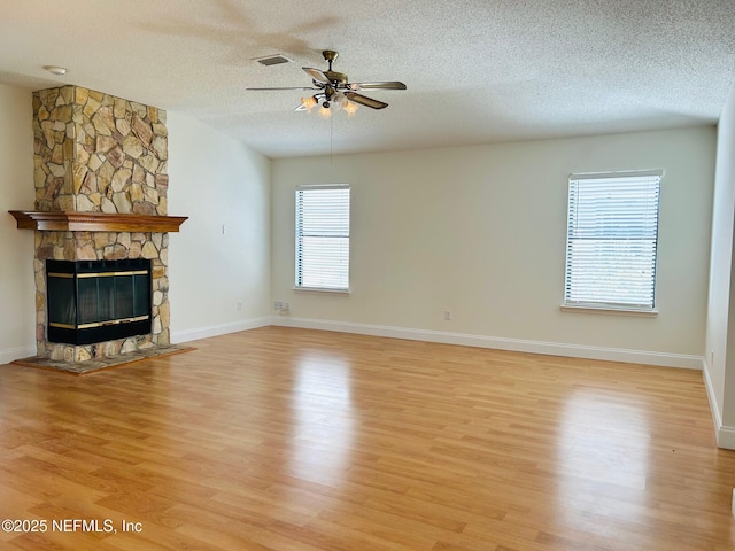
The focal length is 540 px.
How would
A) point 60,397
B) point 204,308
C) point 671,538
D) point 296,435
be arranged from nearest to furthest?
1. point 671,538
2. point 296,435
3. point 60,397
4. point 204,308

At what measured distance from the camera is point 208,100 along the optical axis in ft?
19.5

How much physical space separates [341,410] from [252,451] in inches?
38.4

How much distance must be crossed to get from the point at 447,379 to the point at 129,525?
10.7ft

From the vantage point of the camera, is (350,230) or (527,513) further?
(350,230)

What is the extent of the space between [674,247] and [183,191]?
5.70 m

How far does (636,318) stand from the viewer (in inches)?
232

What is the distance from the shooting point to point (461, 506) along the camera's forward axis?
104 inches

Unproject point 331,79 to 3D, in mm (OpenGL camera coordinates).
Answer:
(-270, 1459, -4023)

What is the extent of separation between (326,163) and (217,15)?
4107 millimetres

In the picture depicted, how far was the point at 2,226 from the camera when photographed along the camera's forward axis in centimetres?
539

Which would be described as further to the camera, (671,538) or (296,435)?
(296,435)

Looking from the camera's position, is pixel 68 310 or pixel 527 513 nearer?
pixel 527 513

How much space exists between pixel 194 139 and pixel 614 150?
5026 millimetres

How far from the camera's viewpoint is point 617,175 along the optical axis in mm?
5930

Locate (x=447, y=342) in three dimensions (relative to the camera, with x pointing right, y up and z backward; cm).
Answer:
(103, -87, -700)

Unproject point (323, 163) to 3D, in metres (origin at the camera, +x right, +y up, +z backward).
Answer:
(-0.64, 1.63, -7.86)

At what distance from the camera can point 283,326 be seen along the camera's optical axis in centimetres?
822

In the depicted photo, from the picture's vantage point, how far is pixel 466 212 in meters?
6.79

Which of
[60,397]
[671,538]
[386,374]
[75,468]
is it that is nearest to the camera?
[671,538]

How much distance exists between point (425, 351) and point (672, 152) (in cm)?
344

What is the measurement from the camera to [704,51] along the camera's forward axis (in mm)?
3695

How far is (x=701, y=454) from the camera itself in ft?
11.1
